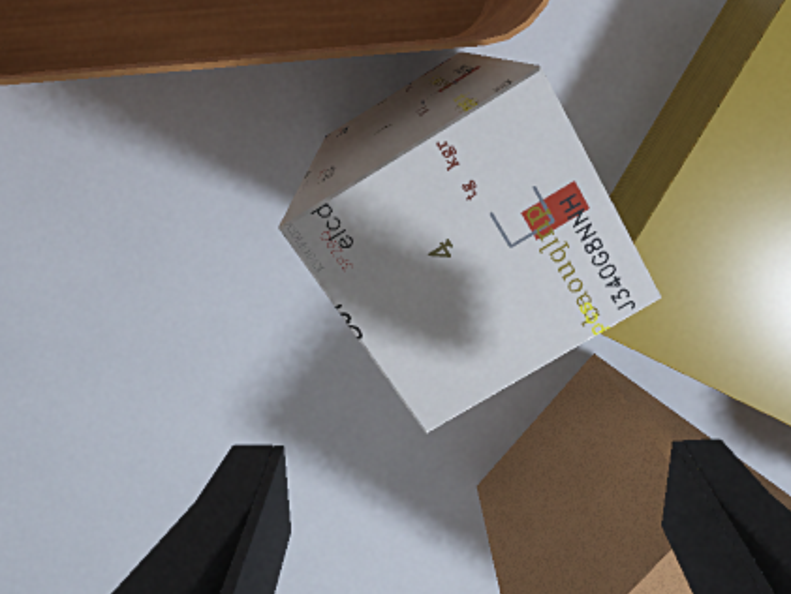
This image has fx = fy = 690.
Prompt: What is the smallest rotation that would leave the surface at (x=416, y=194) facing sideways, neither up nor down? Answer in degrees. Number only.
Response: 90

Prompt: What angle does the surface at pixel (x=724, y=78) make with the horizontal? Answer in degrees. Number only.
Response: 89

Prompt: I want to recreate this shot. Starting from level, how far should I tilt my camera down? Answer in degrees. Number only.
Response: 69

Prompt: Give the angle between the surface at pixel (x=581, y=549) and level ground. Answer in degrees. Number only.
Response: 90

